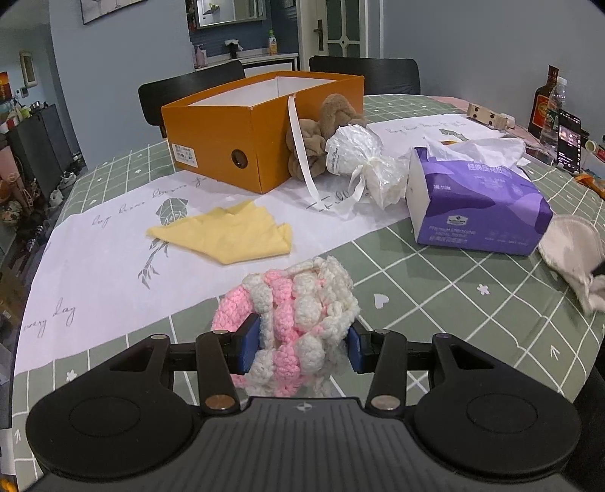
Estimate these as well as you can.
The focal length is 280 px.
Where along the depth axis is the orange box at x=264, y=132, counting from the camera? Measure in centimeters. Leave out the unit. 30.6
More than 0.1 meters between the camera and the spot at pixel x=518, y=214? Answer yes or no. yes
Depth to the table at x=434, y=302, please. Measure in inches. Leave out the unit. 8.6
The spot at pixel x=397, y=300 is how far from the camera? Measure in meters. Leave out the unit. 0.225
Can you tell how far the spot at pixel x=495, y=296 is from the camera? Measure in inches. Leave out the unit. 8.5
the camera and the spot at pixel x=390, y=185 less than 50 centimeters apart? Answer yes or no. yes
